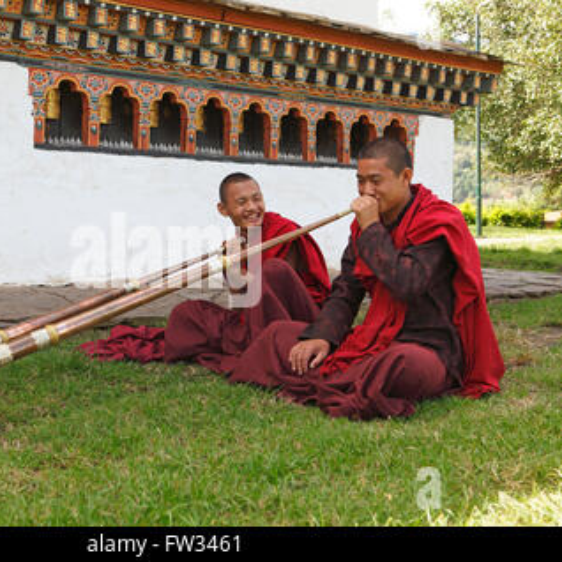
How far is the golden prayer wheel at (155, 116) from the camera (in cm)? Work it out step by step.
Edges: (154, 101), (154, 128)
True span ≈ 28.5 cm
Apparent span = 128 − 101 = 27 px
Focal length ≈ 780 px
Distance = focal length × true span / apparent span = 780 × 28.5 / 27 = 823.3 cm
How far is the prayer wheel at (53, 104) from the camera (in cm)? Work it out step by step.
Edges: (53, 88), (52, 119)
True span ≈ 30.6 cm
Apparent span = √((53 − 52)² + (119 − 88)²) = 31 px
Distance = focal length × true span / apparent span = 780 × 30.6 / 31 = 769.9 cm
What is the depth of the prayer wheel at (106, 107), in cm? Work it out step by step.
Edges: (105, 94), (105, 124)
True span ≈ 30.2 cm
Apparent span = 124 − 94 = 30 px
Distance = focal length × true span / apparent span = 780 × 30.2 / 30 = 785.2 cm
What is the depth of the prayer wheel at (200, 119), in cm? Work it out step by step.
Edges: (201, 106), (198, 130)
True span ≈ 27.5 cm
Apparent span = √((201 − 198)² + (130 − 106)²) = 24 px
Distance = focal length × true span / apparent span = 780 × 27.5 / 24 = 893.8 cm
